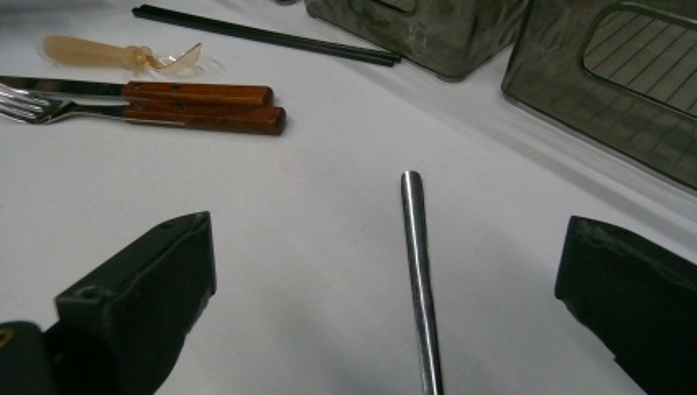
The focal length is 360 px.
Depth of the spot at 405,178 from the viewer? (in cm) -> 17.1cm.
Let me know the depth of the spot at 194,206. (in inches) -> 6.7in.
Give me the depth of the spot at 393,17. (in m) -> 0.219m.
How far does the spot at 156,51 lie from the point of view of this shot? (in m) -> 0.265m.
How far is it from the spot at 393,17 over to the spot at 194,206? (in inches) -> 6.3in.
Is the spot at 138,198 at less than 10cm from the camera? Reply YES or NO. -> NO.
